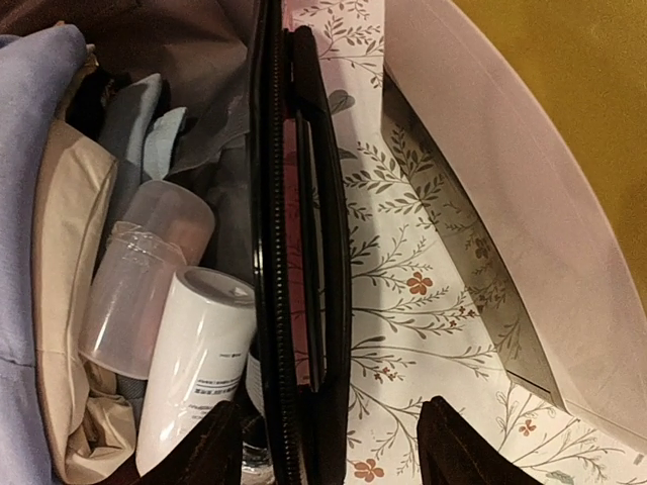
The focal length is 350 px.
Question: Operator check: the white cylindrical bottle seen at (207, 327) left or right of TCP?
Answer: left

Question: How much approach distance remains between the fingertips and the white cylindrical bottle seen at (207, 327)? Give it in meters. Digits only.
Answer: 0.040

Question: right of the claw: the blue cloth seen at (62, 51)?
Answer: No.

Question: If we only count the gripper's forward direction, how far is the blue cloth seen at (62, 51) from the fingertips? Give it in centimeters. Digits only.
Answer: 10.3

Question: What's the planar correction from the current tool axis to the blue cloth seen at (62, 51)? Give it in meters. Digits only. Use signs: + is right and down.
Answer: (-0.148, -0.127)

